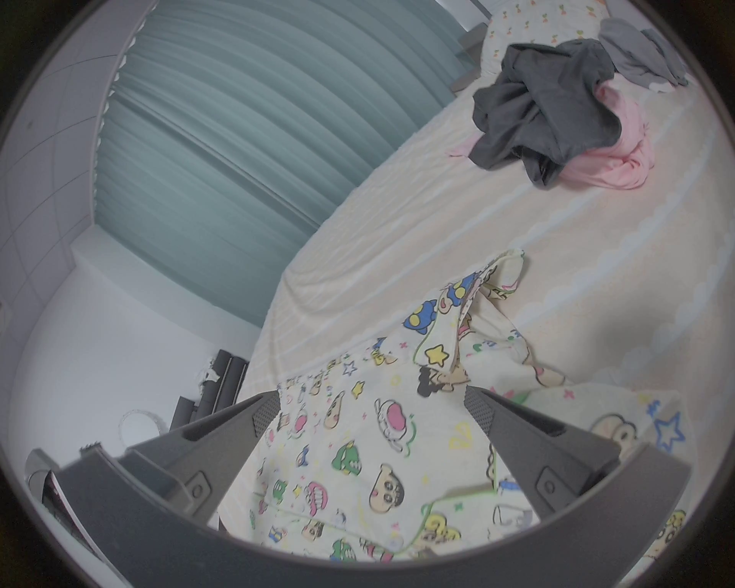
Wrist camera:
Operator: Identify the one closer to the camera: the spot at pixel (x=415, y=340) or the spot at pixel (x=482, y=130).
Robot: spot at pixel (x=415, y=340)
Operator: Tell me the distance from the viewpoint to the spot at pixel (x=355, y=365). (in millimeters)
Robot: 274
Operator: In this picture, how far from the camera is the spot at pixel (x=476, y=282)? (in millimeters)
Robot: 157
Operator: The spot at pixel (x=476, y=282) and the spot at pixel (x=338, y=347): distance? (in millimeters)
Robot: 254
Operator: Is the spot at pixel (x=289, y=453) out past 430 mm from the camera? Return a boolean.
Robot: False
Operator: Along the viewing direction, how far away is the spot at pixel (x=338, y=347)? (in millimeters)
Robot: 339
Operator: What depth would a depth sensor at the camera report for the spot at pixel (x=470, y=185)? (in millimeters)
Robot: 286
